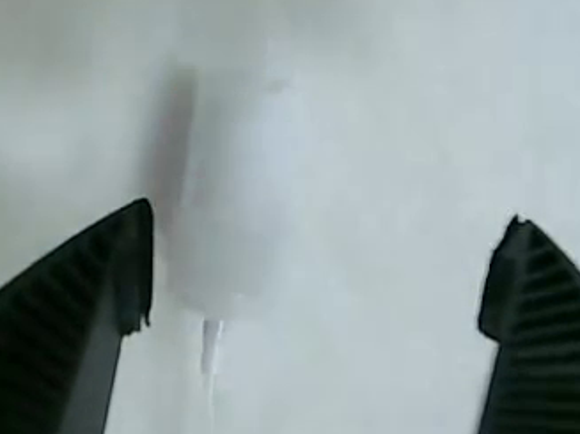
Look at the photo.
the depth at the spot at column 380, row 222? 0.185 m
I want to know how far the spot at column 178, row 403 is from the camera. 0.185 m
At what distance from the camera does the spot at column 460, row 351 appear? 0.200 m
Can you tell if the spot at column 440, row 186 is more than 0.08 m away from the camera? yes
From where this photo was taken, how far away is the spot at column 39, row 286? 0.109 m
